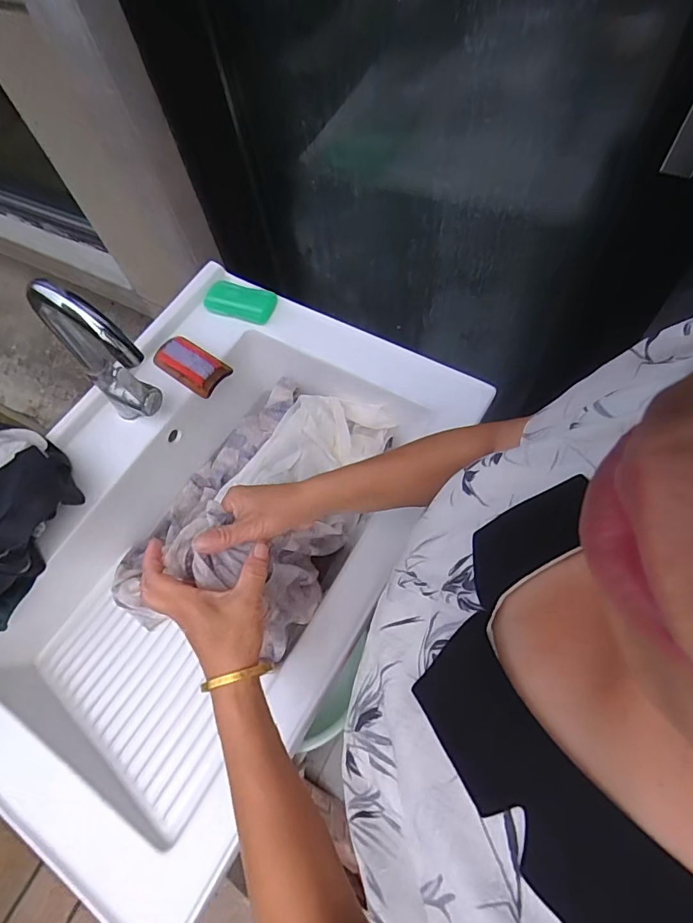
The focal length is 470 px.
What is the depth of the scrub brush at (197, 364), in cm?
68.4
